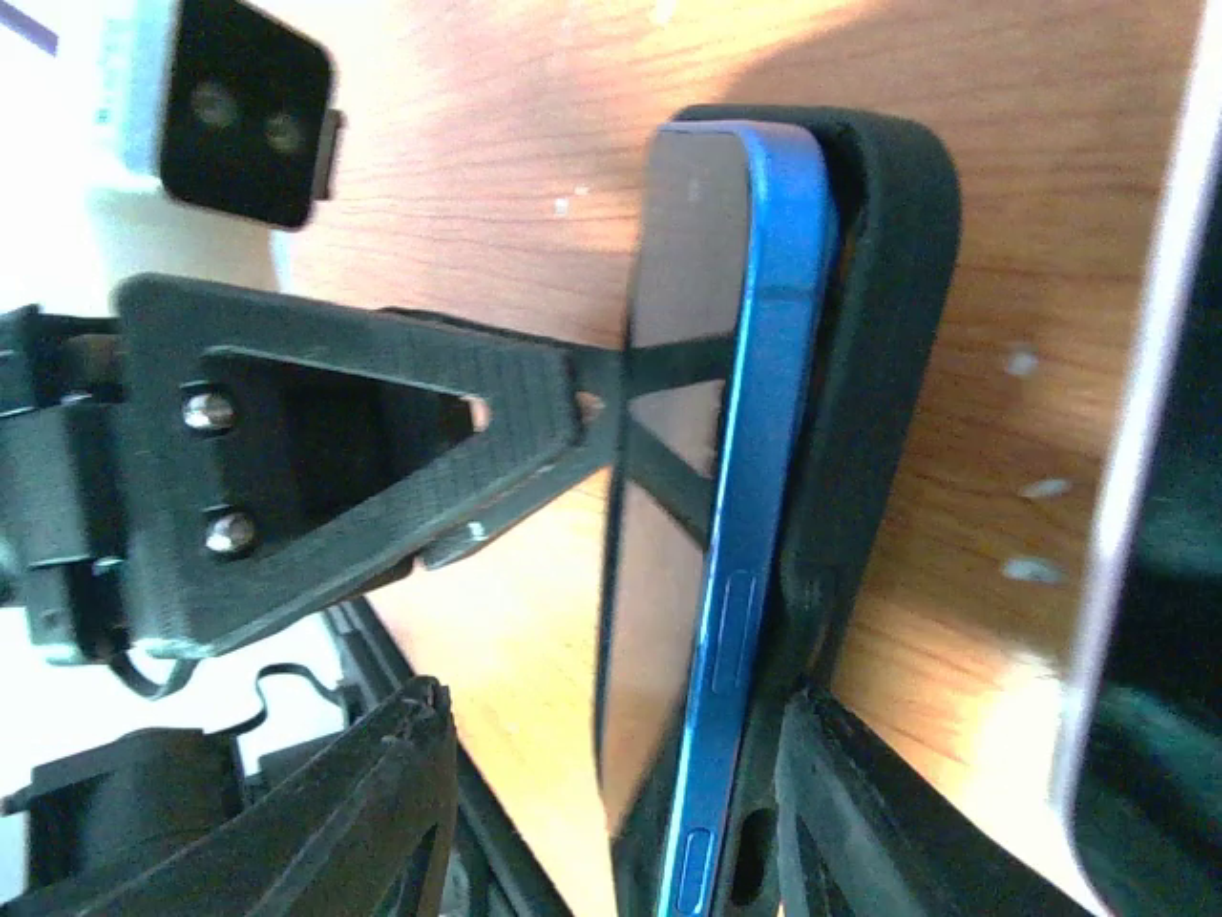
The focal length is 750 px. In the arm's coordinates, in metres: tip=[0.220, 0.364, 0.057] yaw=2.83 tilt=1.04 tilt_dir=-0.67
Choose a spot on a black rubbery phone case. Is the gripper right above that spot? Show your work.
Black rubbery phone case: pixel (892, 172)
Going straight down, the gripper lands at: (671, 693)
Error right in the image ≈ 0.021 m
Error up in the image ≈ 0.063 m
Image right, in the arm's axes = (cos(yaw), sin(yaw)) = (cos(2.83), sin(2.83)) = (-0.952, 0.307)
Image up, in the arm's axes = (-sin(yaw), cos(yaw)) = (-0.307, -0.952)
Move = error right × image right + error up × image up = 0.021 × (-0.952, 0.307) + 0.063 × (-0.307, -0.952) = (-0.039, -0.054) m
New position = tip + move = (0.220, 0.364) + (-0.039, -0.054) = (0.181, 0.310) m
Length of the move = √((-0.039)² + (-0.054)²) = 0.067 m
Lined up (within 0.02 m)? 0.067 ≥ 0.02, so no
